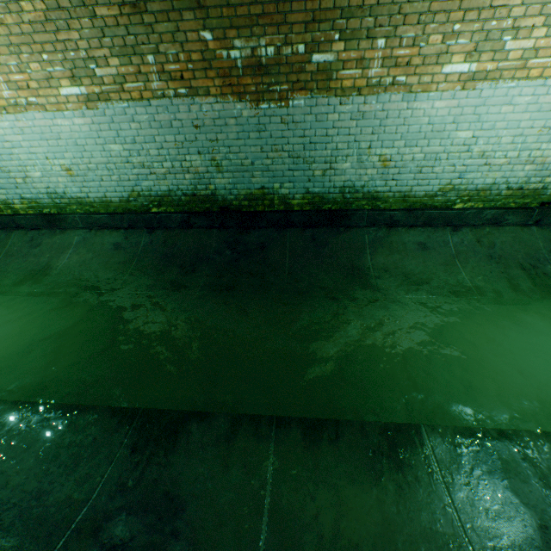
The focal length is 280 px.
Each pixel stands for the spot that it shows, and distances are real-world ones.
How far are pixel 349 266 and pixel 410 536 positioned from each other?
3.01m

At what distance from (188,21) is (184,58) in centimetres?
37

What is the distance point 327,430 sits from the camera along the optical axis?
2.34 meters

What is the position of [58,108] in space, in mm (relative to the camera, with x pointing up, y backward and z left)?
(2394, -3939, 3108)

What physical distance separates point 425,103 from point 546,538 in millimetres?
4278

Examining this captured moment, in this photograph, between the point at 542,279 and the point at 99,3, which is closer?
the point at 99,3

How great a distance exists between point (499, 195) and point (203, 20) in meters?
4.69

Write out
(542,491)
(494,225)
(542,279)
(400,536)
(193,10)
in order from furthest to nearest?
1. (494,225)
2. (542,279)
3. (193,10)
4. (542,491)
5. (400,536)

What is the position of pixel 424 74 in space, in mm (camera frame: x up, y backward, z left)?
(2461, -3373, -1818)

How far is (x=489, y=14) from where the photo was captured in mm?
2986

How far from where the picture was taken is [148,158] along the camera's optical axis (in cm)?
428

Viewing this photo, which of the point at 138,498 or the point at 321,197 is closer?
the point at 138,498

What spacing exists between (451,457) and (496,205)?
3.89m

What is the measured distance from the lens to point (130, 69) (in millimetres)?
3574

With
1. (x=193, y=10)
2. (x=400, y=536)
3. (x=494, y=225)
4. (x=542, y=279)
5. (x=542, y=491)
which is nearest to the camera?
(x=400, y=536)

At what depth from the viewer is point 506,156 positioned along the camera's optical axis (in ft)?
12.7

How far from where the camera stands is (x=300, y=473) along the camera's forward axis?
208 cm

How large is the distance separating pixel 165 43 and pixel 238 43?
2.96 feet

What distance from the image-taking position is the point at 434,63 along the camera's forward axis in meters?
3.30

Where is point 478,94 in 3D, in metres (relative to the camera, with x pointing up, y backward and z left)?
(2.27, -3.46, -2.54)

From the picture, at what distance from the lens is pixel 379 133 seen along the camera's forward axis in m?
3.82

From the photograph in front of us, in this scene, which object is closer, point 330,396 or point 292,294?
point 330,396

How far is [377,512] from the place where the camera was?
6.05ft
